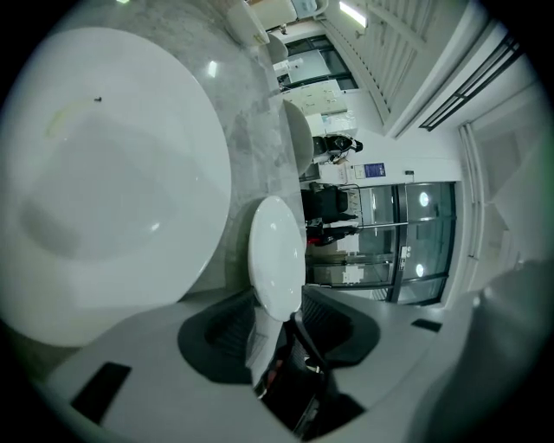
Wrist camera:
Looking at this photo, what's the depth of the point at (346, 167)?
Options: 9.2 metres | 4.7 metres | 1.2 metres | 2.4 metres
=> 2.4 metres
From the point at (346, 167), how far is the point at (312, 241)?
Options: 1.7 metres | 1.1 metres
=> 1.7 metres
Tell which is farther away: the point at (251, 170) or the point at (287, 158).
Options: the point at (251, 170) | the point at (287, 158)
=> the point at (287, 158)
Quick one: depth of the point at (379, 189)?
Options: 4.1 metres | 2.4 metres
=> 2.4 metres
how far apart the point at (379, 189) and the point at (251, 170)
Options: 3.3 metres | 5.5 metres | 2.0 metres
=> 3.3 metres
